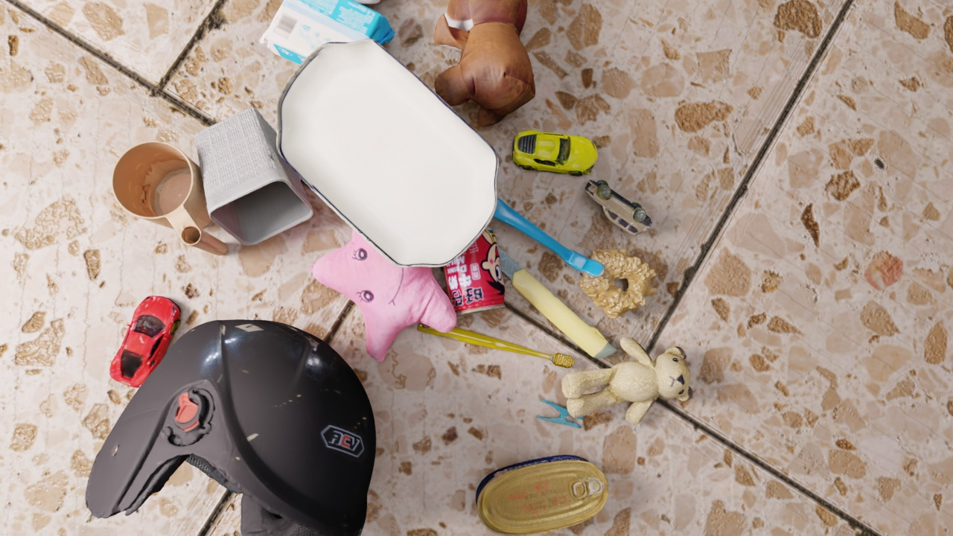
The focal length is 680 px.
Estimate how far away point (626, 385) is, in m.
0.752
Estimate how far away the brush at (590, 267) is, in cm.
80.3
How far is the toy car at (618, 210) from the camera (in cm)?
81.8
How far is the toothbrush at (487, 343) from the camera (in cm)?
80.6
